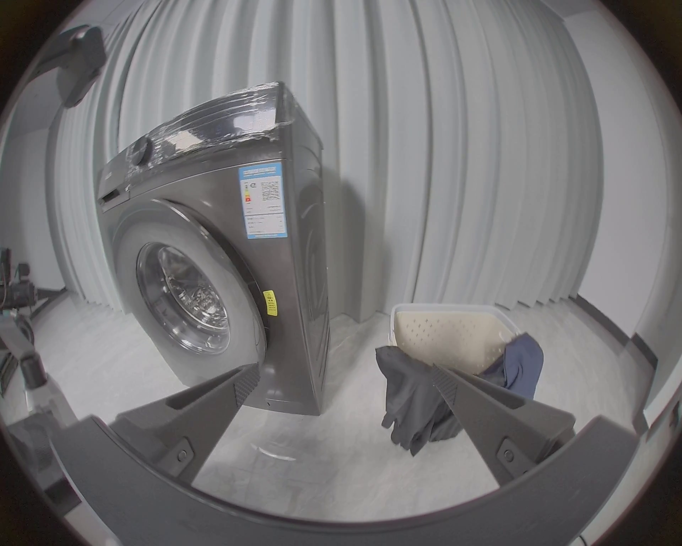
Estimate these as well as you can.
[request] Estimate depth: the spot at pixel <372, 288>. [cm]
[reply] I'd estimate 92.8cm.
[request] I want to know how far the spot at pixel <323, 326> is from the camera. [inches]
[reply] It's roughly 23.3in from the lens.
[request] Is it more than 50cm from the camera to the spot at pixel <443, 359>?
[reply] yes
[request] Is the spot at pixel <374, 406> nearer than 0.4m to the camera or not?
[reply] no
